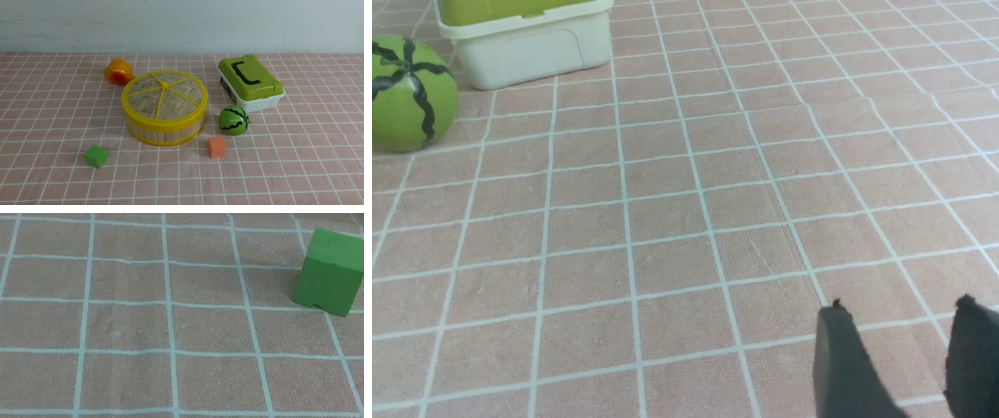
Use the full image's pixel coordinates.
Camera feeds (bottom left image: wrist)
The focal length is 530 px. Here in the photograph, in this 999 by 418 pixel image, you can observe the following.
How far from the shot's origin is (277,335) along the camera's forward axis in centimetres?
31.3

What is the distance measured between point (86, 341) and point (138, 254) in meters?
0.089

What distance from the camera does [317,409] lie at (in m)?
0.272

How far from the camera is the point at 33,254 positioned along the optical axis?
13.65 inches

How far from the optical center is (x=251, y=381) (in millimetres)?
283

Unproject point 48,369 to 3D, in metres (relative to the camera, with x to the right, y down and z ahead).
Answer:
(-0.070, 0.028, 0.276)

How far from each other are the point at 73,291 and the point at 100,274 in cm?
2.3

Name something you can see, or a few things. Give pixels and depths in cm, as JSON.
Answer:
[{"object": "bench", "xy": [37, 380], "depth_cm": 27.0}]

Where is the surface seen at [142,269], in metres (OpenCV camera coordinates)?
(-0.026, -0.030, 0.347)

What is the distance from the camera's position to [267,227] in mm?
397

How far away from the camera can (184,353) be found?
0.965 ft

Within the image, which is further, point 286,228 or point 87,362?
point 286,228

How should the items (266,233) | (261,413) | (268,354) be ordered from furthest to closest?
1. (266,233)
2. (268,354)
3. (261,413)

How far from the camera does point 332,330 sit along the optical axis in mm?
320

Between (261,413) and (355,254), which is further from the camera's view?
(355,254)

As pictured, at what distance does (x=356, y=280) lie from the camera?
1.025 ft

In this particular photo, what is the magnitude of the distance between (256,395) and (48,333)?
0.393 ft
